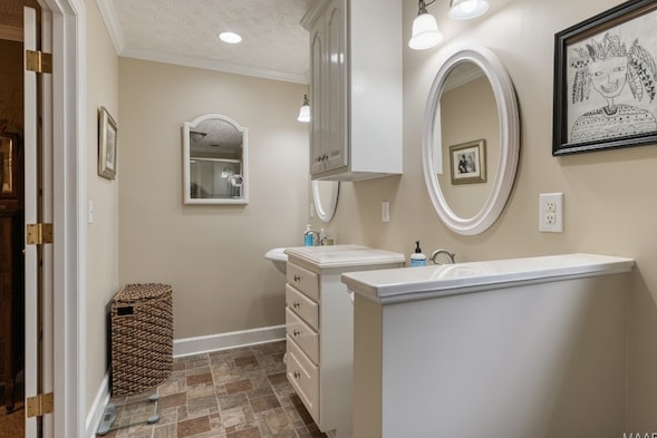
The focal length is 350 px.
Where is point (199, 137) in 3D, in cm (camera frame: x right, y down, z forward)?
(-110, -70, 303)

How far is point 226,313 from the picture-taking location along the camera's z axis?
3.16 m

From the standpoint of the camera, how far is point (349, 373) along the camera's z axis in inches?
72.8

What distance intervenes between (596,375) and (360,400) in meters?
0.73

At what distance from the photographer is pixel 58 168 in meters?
1.60

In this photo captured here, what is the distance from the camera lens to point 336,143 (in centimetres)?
201

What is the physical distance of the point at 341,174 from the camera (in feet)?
6.78

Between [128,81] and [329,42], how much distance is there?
1.76 m

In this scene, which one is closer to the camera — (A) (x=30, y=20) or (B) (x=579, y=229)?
(B) (x=579, y=229)

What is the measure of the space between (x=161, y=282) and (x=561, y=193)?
2873 mm

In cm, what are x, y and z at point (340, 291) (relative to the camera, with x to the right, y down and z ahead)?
(7, 37, 180)

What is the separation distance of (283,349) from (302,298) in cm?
135

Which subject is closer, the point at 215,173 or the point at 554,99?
the point at 554,99

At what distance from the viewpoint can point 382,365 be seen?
30.3 inches

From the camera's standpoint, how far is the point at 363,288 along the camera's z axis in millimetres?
794

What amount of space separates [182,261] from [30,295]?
1.43 meters

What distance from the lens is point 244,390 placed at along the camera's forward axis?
7.88ft

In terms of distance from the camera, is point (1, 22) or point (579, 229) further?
point (1, 22)

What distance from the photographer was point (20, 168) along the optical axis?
2.45m

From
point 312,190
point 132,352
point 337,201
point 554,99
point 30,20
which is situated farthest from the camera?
point 312,190

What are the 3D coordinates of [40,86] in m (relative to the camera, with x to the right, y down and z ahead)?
(-1.28, -0.59, 1.60)

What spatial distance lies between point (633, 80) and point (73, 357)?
2.39 meters

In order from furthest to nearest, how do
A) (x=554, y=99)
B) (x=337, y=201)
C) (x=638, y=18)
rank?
(x=337, y=201)
(x=554, y=99)
(x=638, y=18)
